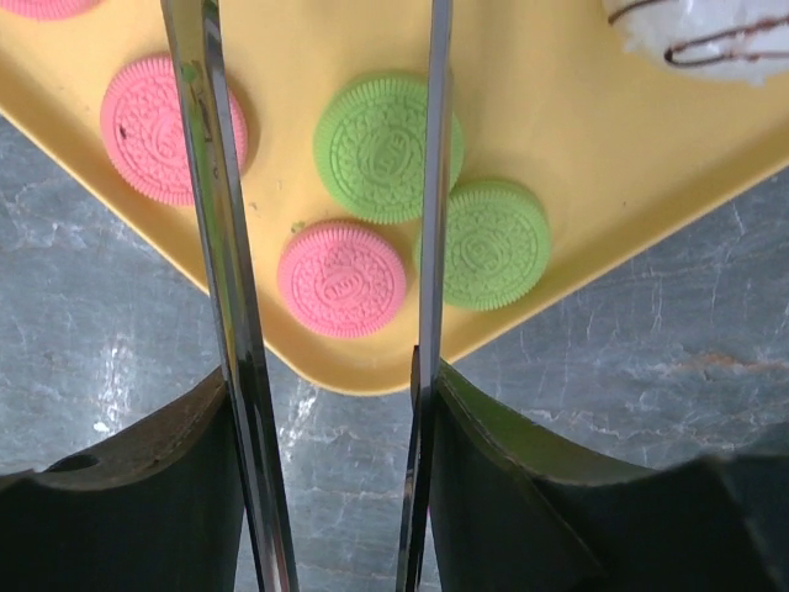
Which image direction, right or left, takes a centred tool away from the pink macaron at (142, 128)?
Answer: Right.
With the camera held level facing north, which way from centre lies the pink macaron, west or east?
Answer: West.
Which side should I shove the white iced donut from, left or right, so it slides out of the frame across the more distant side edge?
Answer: Right.
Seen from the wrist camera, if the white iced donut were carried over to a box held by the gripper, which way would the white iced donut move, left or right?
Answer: Left.
